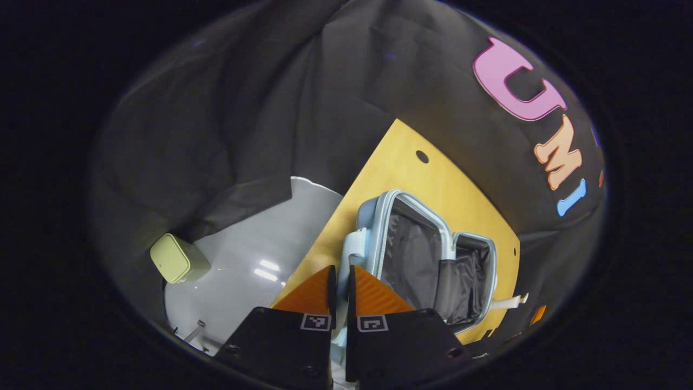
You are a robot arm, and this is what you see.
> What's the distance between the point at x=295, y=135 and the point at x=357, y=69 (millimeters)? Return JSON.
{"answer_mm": 418}
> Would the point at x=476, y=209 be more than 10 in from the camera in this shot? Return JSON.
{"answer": true}
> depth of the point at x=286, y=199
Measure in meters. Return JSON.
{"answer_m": 0.972}
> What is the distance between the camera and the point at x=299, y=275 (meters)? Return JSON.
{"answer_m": 0.221}
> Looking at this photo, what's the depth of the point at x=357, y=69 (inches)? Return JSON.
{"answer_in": 16.1}
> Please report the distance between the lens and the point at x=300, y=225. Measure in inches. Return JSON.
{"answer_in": 36.7}
